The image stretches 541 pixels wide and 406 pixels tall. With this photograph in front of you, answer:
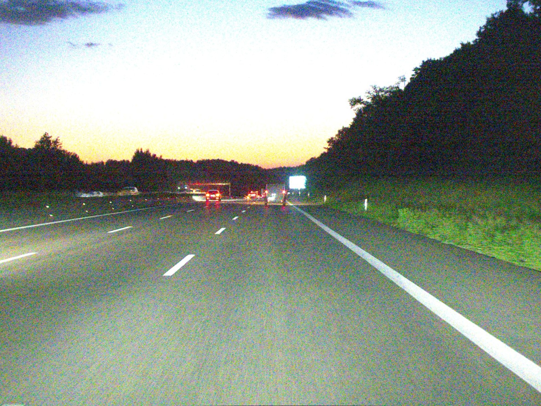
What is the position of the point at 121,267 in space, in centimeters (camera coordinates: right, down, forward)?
(-275, 118, 2144)

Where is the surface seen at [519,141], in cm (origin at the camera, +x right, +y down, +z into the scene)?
(1424, -348, 6606)

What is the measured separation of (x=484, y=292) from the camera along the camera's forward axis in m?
17.4

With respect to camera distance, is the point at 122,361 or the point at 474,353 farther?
the point at 474,353

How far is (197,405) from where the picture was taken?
806 centimetres

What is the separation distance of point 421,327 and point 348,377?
3.82 m

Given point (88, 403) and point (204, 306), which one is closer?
point (88, 403)

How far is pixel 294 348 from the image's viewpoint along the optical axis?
36.0ft

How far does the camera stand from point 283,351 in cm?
1078

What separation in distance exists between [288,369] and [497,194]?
1625 inches

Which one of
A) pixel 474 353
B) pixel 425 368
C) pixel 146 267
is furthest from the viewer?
pixel 146 267

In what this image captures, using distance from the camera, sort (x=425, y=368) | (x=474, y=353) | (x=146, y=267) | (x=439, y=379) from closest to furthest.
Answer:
(x=439, y=379) < (x=425, y=368) < (x=474, y=353) < (x=146, y=267)

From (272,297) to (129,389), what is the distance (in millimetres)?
7411

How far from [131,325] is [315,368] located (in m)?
3.34

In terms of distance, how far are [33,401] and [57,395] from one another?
22 centimetres

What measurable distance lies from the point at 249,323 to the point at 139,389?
427cm

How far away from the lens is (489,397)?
8.60 meters

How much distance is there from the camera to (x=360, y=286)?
17849 millimetres

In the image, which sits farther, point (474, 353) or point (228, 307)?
point (228, 307)

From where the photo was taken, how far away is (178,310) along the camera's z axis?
46.6 feet

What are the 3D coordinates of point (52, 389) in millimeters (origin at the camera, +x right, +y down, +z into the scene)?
(-1641, 1390, 8738)

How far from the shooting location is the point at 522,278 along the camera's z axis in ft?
65.1

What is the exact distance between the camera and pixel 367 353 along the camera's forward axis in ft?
35.3
